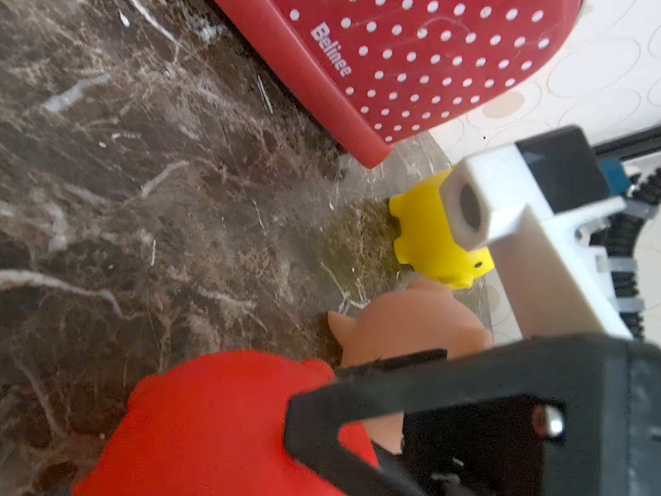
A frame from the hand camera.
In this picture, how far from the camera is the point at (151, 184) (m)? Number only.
0.203
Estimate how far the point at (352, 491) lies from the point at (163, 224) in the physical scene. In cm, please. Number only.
15.3
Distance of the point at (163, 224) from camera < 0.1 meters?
No.
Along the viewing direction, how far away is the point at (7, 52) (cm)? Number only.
15.3
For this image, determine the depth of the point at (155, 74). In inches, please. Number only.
8.7
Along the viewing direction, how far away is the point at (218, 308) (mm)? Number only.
225
